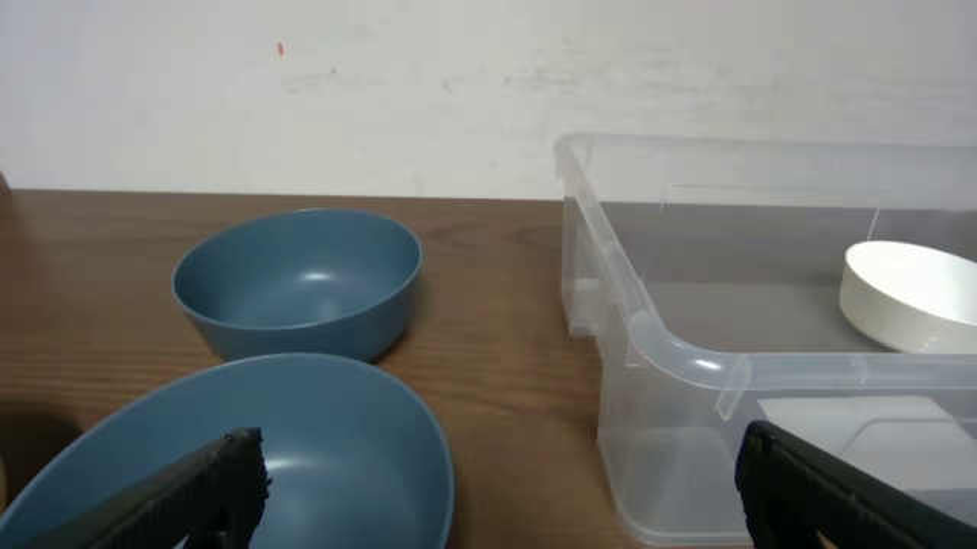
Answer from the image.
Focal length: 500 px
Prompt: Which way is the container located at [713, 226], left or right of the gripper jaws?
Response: right

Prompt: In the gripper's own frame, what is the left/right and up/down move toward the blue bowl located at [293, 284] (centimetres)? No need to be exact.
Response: left: 16 centimetres, down: 11 centimetres

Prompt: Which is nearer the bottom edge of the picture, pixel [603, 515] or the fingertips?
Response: pixel [603, 515]

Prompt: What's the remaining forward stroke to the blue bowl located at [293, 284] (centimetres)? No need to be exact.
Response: 29 centimetres

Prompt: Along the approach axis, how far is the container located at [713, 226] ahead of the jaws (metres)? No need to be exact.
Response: 0.33 metres

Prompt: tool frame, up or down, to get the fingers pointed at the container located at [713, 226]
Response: down

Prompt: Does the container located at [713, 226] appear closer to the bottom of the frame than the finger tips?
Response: no

